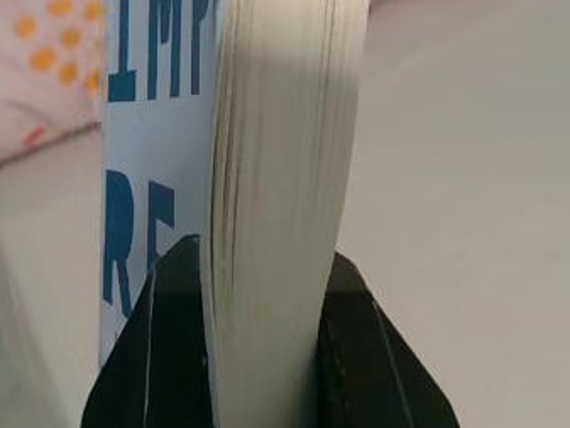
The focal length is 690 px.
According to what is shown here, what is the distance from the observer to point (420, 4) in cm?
54.6

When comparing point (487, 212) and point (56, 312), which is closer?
point (56, 312)

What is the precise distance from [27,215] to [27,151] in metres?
0.048

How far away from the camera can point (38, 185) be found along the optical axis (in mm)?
433

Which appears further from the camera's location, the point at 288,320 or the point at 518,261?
the point at 518,261

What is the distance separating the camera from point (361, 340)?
0.247 feet

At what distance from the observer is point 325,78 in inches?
2.83

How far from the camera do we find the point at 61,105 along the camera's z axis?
42.6 cm

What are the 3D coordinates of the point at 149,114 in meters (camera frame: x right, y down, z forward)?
(-0.030, -0.022, 0.149)

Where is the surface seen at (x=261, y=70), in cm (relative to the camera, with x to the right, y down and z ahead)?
(-0.2, -1.4, 6.9)

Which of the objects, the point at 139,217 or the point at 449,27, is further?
the point at 449,27

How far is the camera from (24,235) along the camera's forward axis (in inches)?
16.39

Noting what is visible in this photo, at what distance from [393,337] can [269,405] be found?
0.016 m

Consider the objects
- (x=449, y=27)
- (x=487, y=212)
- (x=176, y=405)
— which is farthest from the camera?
(x=449, y=27)

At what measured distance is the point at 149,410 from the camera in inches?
2.53

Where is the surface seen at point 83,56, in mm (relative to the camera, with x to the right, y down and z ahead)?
(-126, -99, 418)

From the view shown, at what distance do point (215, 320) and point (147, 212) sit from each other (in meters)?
0.084

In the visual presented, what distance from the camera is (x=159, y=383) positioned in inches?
2.63

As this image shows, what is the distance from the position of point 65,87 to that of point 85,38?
0.034 meters

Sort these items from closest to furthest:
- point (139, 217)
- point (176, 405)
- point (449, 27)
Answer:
point (176, 405)
point (139, 217)
point (449, 27)

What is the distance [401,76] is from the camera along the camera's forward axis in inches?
19.83
